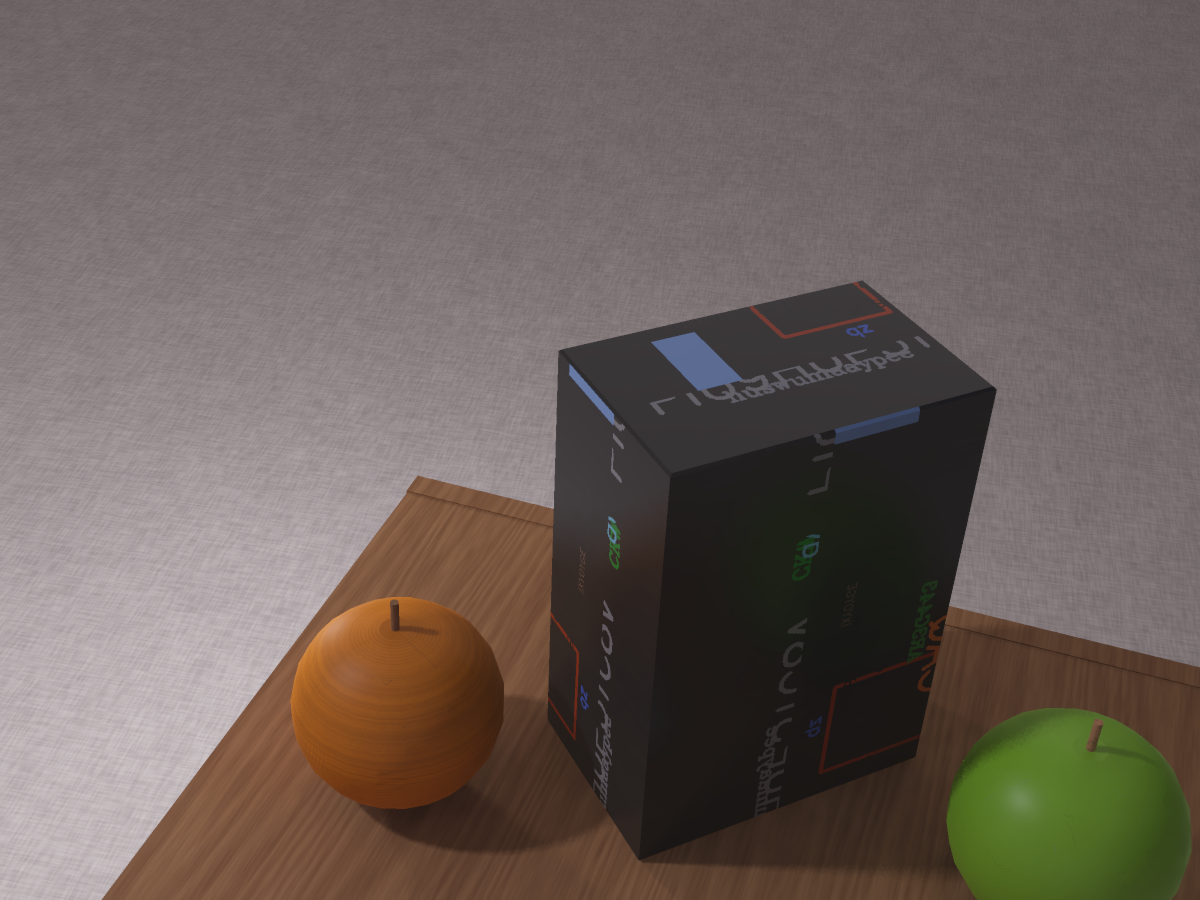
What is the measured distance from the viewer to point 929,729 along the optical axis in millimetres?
524

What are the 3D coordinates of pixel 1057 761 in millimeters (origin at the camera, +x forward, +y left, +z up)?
(432, -124, -84)

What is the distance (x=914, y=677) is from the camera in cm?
48.7

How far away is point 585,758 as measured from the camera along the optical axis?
1.623 feet

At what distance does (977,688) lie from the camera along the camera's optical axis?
540 mm

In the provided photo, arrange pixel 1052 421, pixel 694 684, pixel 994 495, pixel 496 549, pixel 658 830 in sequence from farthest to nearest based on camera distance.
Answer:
pixel 1052 421 > pixel 994 495 > pixel 496 549 > pixel 658 830 > pixel 694 684

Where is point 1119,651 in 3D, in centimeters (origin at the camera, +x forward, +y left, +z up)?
(55.8, -18.2, -7.1)

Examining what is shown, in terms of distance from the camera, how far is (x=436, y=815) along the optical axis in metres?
0.485

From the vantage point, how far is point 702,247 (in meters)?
1.860

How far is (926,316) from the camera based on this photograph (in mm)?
1751

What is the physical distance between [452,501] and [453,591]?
0.052 meters

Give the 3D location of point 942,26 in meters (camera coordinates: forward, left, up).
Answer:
(2.481, -0.533, 0.659)

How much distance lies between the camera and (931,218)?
1.945 meters

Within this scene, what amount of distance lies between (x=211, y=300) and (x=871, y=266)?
29.29 inches

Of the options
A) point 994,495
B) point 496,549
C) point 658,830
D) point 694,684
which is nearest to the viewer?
point 694,684

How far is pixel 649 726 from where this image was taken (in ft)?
1.447

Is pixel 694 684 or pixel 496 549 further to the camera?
pixel 496 549

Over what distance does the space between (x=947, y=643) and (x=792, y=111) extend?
172.3cm

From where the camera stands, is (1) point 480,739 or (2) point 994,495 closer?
(1) point 480,739

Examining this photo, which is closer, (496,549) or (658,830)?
(658,830)

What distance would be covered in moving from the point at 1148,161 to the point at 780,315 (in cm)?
181.4

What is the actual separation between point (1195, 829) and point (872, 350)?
18.8 centimetres
